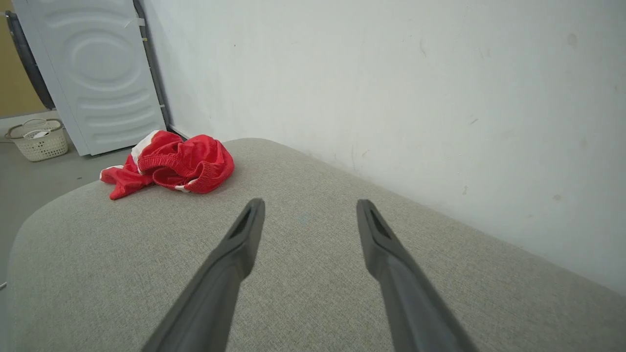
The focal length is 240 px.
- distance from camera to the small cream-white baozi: no small cream-white baozi in view
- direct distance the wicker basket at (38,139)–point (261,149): 64.4 inches
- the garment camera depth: 14.5 inches
